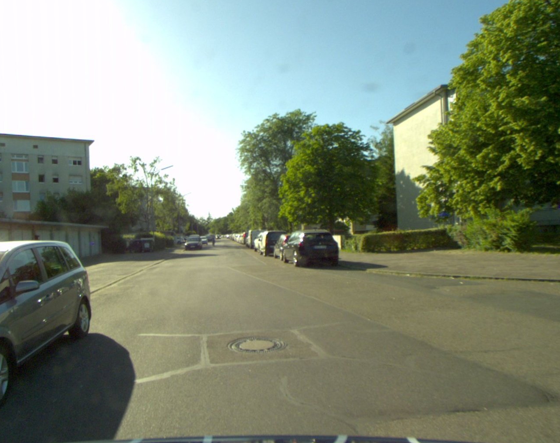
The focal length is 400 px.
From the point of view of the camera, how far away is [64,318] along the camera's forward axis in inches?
196

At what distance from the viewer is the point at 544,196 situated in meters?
21.6

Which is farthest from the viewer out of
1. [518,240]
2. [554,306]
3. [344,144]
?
[344,144]

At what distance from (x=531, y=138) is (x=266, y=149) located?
49.0 m

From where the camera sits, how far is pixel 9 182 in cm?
4795

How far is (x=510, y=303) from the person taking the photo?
342 inches

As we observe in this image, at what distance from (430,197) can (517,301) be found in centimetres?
1721

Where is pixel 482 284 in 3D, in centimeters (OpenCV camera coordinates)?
(511, 167, 1152)

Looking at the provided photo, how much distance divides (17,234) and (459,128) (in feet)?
83.2

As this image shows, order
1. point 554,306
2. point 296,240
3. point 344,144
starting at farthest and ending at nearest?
point 344,144 > point 296,240 > point 554,306

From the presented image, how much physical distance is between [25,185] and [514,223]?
5439 cm

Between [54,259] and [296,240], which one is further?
[296,240]

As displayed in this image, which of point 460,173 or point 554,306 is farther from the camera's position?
point 460,173

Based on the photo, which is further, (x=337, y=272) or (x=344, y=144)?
(x=344, y=144)

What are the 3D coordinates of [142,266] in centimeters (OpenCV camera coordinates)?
(-829, 267, 2227)

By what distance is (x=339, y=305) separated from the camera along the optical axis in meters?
8.65

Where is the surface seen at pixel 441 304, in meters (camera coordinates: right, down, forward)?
(3.14, 1.70, 8.76)

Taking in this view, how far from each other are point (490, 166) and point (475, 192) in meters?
1.41

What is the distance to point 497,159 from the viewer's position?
69.7ft

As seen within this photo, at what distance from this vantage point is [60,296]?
4.95 meters

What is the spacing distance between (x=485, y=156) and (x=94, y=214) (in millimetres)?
32915

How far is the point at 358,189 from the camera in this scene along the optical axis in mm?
35037

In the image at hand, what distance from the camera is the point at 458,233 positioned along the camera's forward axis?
22689mm
